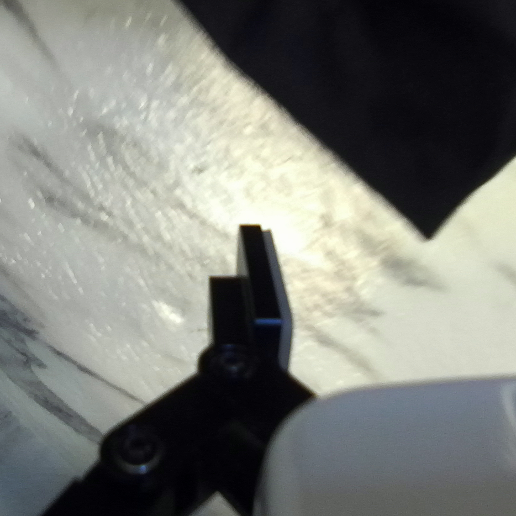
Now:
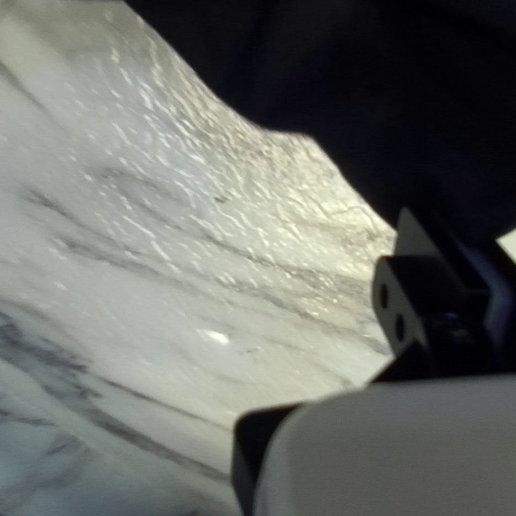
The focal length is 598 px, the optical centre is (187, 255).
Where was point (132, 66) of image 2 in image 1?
[142, 33]
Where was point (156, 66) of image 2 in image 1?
[163, 35]
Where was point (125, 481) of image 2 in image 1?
[49, 468]
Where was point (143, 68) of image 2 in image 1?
[151, 36]
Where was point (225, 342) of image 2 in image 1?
[178, 318]
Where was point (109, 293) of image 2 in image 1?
[76, 254]
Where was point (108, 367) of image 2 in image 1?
[58, 335]
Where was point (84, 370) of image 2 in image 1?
[34, 336]
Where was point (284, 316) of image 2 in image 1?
hidden
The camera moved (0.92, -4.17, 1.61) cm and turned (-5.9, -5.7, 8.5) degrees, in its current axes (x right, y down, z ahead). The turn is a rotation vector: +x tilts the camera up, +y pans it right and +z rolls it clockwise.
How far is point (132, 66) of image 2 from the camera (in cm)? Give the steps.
Match in image 1: (142, 33)
Lens distortion: small
With the camera's turn undone = (142, 33) rotated by (5.9, 5.7, -8.5) degrees = (162, -33)
Parallax in y = -33 - 66 = -99 px
Pixels from centre = -33 - 255 = -288 px
Depth = (focal length * move down - pixels from centre * move ahead) / parallax = (598 * (-4.17) - (-288) * 1.61) / (-99) = (-2493.66 - (-463.68)) / (-99) = -2029.98 / (-99) = 20.5 cm
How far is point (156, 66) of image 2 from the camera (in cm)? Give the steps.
Match in image 1: (163, 35)
Lens distortion: small
With the camera's turn undone = (163, 35) rotated by (5.9, 5.7, -8.5) degrees = (184, -35)
Parallax in y = -35 - 66 = -101 px
Pixels from centre = -35 - 255 = -290 px
Depth = (focal length * move down - pixels from centre * move ahead) / parallax = (598 * (-4.17) - (-290) * 1.61) / (-101) = (-2493.66 - (-466.9)) / (-101) = -2026.76 / (-101) = 20.1 cm
